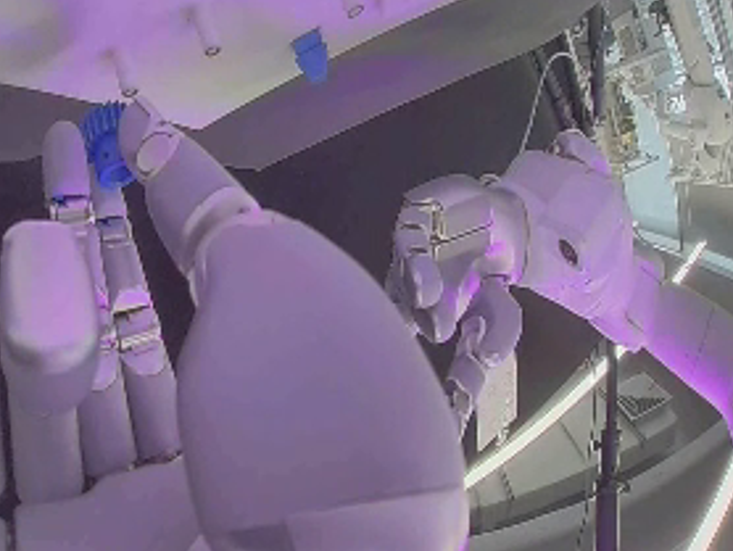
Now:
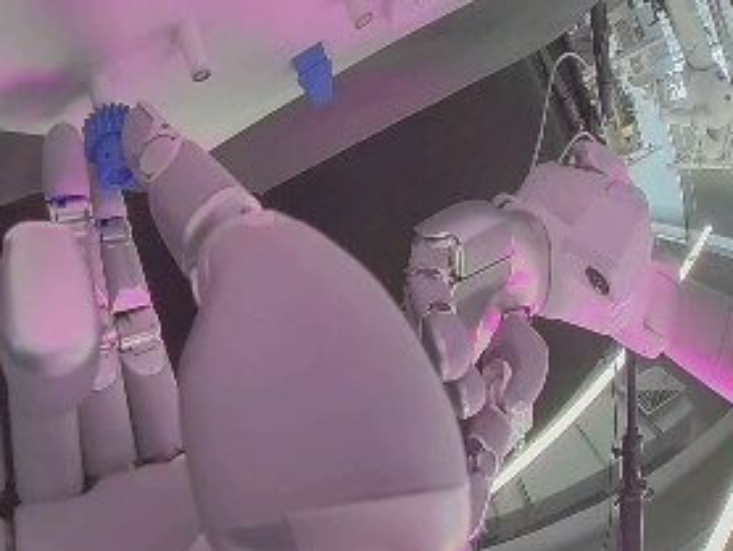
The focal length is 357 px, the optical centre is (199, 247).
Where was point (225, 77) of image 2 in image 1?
[232, 55]
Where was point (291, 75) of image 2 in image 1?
[290, 56]
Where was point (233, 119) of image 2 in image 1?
[234, 94]
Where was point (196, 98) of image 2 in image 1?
[207, 71]
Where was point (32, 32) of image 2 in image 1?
[71, 6]
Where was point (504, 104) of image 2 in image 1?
[497, 98]
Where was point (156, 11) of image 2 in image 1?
out of view
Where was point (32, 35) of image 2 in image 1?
[70, 8]
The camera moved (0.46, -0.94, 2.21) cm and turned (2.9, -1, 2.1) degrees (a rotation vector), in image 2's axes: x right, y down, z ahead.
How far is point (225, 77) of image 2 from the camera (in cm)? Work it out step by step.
In image 1: (232, 55)
Lens distortion: too large to triangulate
Depth by eye: about 18.4 cm
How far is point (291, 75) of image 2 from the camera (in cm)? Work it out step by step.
In image 1: (290, 56)
Lens distortion: too large to triangulate
Depth by eye: about 21.9 cm
